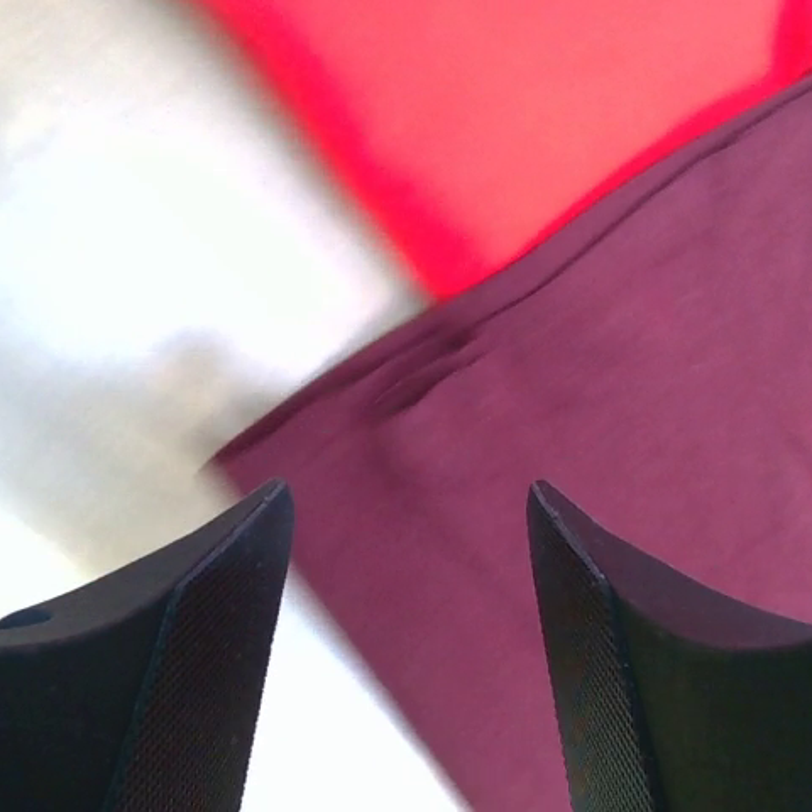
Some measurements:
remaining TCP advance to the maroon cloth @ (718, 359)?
Approx. 11.8 centimetres.

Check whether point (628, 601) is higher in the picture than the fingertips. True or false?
False.

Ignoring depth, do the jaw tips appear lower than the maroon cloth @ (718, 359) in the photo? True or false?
True.

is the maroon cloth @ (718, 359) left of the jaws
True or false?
False.

